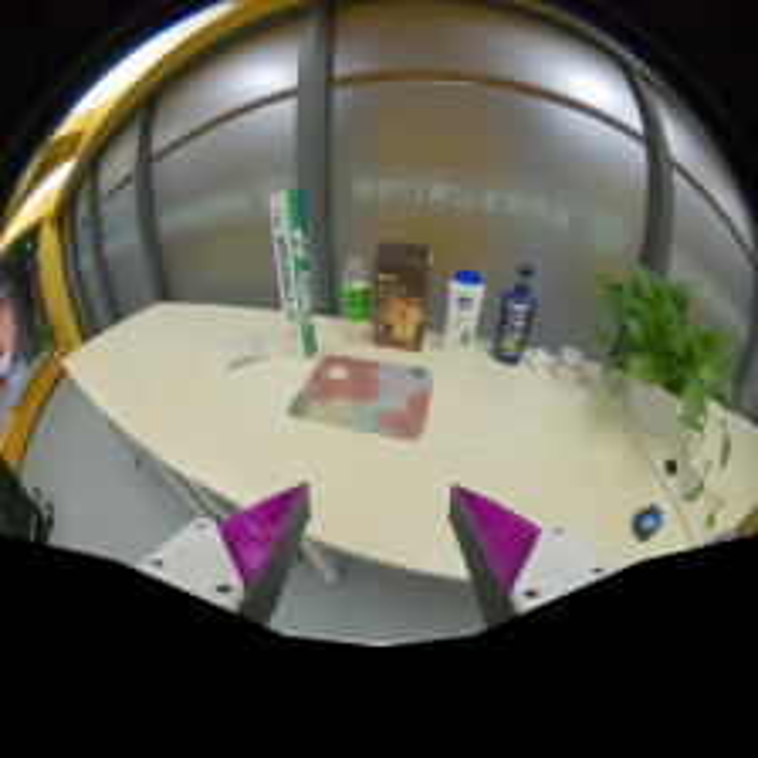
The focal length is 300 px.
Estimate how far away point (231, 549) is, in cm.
8.7
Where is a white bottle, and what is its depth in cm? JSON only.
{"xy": [465, 309], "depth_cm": 62.0}
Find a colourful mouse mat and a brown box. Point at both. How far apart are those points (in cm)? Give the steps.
Colourful mouse mat: at (363, 394), depth ≈ 58.6 cm
Brown box: at (404, 296), depth ≈ 62.8 cm
Difference across the image ≈ 22.7 cm
Depth difference = 62.8 - 58.6 = 4.2 cm
Total distance = √(difference across the image² + depth difference²) = √(22.7² + 4.2²) = 23.1 cm
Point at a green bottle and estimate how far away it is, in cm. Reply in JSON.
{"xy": [353, 299], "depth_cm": 66.9}
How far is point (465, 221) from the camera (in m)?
0.675
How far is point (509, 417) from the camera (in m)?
0.532
